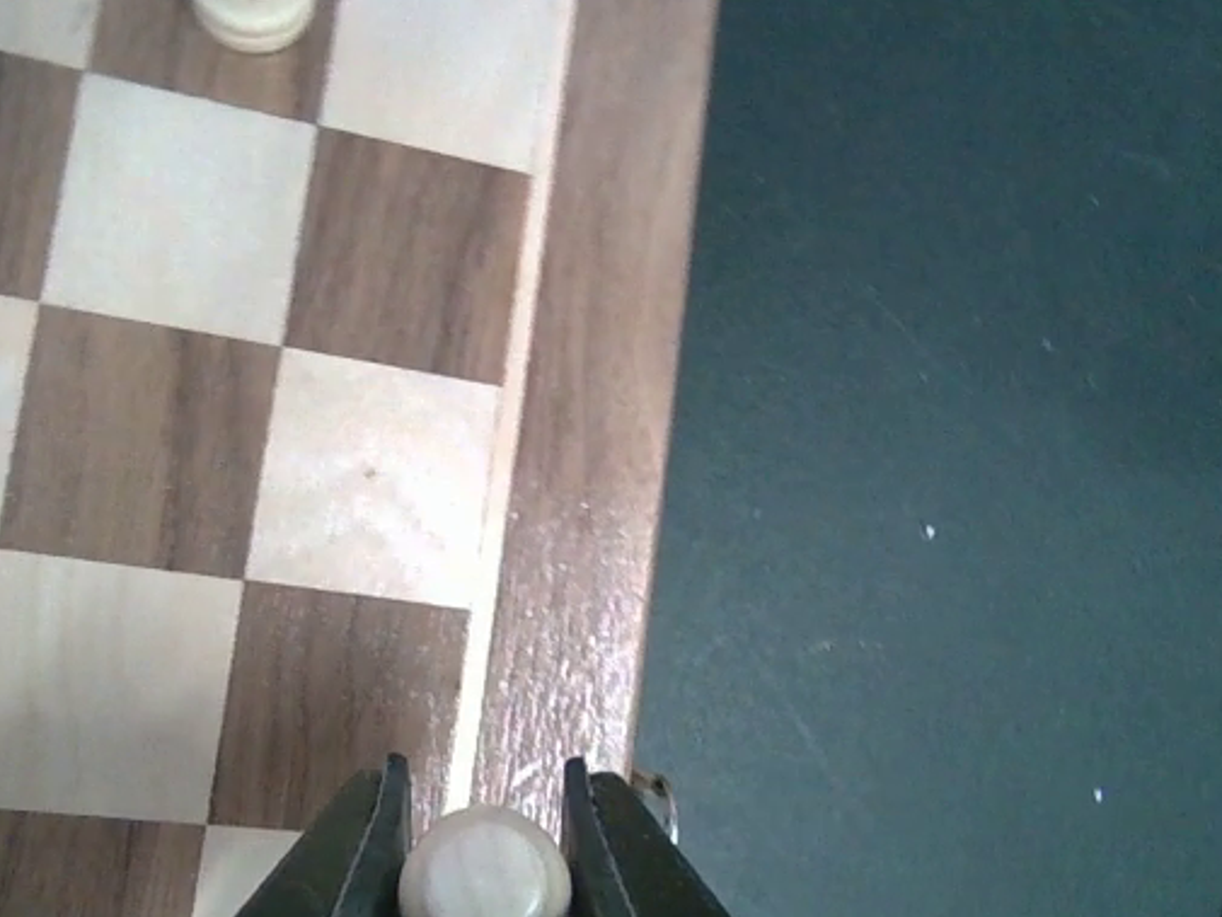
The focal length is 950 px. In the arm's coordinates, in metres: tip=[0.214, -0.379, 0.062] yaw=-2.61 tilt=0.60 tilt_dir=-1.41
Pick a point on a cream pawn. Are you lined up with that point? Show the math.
Cream pawn: pixel (485, 898)
Spot straight below the gripper: (489, 821)
Offset right in the image ≈ -0.008 m
Offset up in the image ≈ 0.001 m
Image right, in the arm's axes = (cos(yaw), sin(yaw)) = (cos(-2.61), sin(-2.61)) = (-0.862, -0.507)
Image up, in the arm's axes = (-sin(yaw), cos(yaw)) = (0.507, -0.862)
Move = offset right × image right + offset up × image up = -0.008 × (-0.862, -0.507) + 0.001 × (0.507, -0.862) = (0.007, 0.003) m
Target = tip + move = (0.214, -0.379) + (0.007, 0.003) = (0.221, -0.376) m
Distance to move = √(0.007² + 0.003²) = 0.008 m
Lined up (within 0.02 m)? 0.008 < 0.02, so yes
